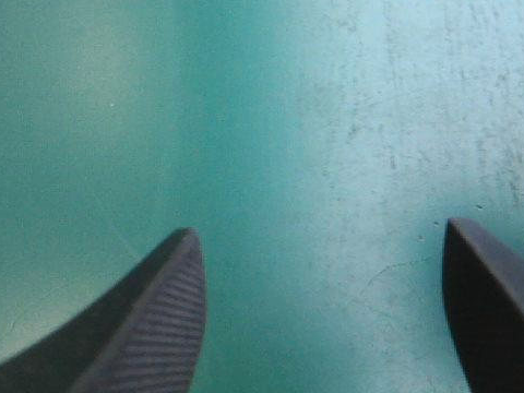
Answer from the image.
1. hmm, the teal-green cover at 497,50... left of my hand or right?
right
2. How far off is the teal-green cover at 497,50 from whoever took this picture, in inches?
15.0
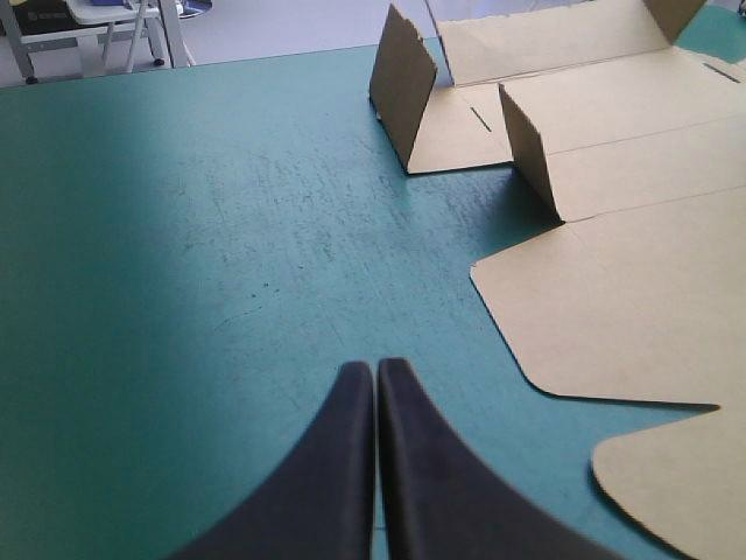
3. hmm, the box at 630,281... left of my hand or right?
right
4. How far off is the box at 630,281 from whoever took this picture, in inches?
16.4
